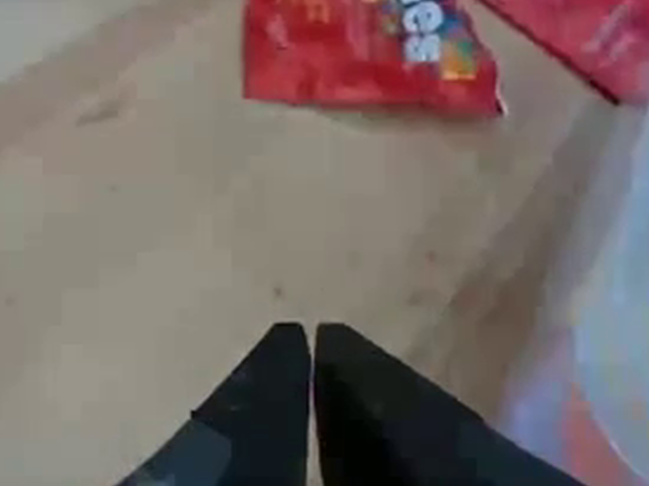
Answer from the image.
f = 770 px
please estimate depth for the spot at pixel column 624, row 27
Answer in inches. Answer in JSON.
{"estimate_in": 10.4}
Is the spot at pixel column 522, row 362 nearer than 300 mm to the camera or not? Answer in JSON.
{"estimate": true}
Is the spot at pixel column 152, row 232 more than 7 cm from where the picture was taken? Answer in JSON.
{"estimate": true}
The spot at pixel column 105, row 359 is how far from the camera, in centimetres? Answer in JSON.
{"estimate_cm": 15.5}
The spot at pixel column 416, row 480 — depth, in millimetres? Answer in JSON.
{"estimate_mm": 64}
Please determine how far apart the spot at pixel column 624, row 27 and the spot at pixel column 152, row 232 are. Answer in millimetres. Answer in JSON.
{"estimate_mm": 178}
